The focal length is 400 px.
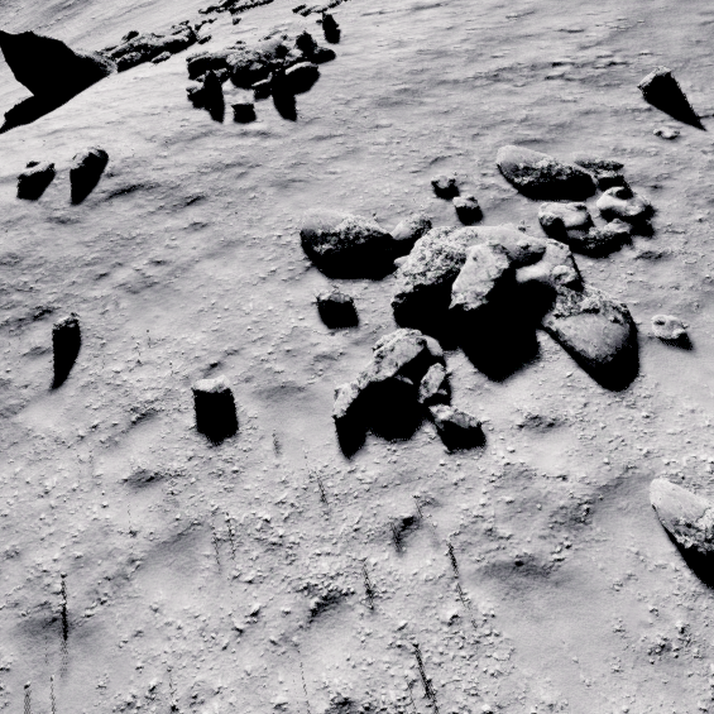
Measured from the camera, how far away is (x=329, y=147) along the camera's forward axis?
10.6 m

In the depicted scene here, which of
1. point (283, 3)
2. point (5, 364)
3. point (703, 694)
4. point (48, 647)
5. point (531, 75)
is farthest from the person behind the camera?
point (283, 3)

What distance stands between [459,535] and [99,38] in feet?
135

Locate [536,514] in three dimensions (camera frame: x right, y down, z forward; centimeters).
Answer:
(228, 202, 522)

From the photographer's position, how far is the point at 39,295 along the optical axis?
28.9 feet

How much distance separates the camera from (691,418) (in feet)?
19.0

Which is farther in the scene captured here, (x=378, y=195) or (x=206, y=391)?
(x=378, y=195)

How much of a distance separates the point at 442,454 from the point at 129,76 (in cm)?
1940

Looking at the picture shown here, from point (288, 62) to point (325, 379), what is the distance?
12365 millimetres

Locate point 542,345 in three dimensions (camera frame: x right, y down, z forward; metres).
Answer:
(3.03, -0.19, 6.67)

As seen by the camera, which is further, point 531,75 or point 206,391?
point 531,75

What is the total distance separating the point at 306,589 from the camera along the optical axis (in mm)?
5048

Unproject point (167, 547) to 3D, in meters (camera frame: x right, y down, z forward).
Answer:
(-2.61, 2.62, 5.51)

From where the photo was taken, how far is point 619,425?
5.81 meters

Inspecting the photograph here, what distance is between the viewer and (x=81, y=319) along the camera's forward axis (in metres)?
8.24

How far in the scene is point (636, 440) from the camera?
566 cm

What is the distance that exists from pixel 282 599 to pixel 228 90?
14.7 m

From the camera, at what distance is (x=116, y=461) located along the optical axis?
6.28 metres

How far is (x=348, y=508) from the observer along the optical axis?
5520 mm

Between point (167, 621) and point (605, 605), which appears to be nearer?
point (605, 605)

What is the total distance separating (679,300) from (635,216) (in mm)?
1985

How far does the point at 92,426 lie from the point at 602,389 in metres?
8.17

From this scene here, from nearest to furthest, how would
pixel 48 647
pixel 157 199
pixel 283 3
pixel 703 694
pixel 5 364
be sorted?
pixel 703 694 < pixel 48 647 < pixel 5 364 < pixel 157 199 < pixel 283 3
